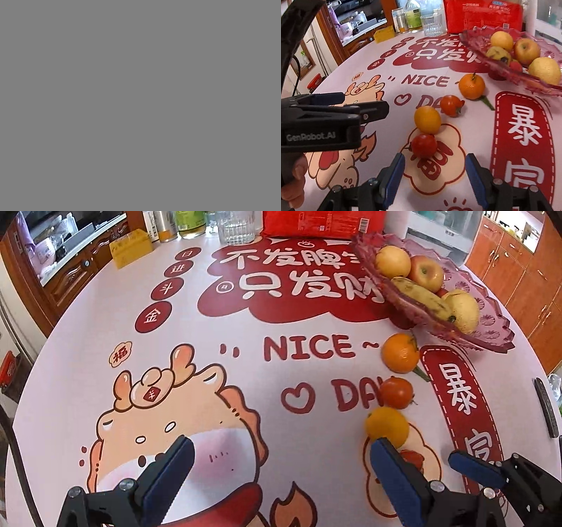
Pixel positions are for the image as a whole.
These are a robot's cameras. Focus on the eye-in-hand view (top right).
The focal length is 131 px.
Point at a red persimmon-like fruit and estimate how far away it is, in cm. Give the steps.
Position in the image: (451, 105)
Edges: (445, 114), (455, 96)
Span in pixels = √((455 − 445)² + (114 − 96)²) = 21 px
True span ≈ 2.7 cm
Distance = focal length × true span / span in pixels = 131 × 2.7 / 21 = 16.8 cm
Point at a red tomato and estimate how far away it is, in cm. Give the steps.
Position in the image: (423, 145)
Edges: (410, 146), (437, 146)
Span in pixels = 437 − 410 = 27 px
True span ≈ 2.8 cm
Distance = focal length × true span / span in pixels = 131 × 2.8 / 27 = 13.6 cm
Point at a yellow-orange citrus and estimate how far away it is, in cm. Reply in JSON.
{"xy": [427, 120], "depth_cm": 15.1}
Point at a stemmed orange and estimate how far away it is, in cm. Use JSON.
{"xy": [472, 86], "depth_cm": 16.9}
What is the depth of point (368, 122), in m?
0.103
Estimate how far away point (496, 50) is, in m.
0.146
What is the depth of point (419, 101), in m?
0.205
